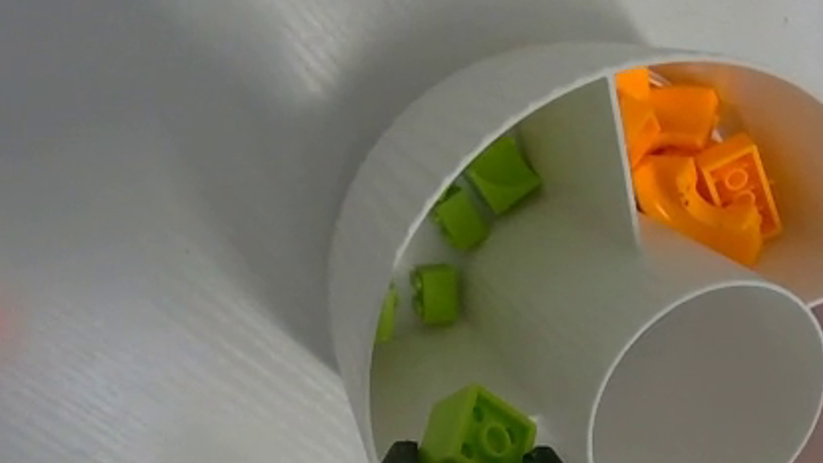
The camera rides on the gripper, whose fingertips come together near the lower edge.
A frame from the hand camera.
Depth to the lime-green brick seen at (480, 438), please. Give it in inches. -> 5.7 inches
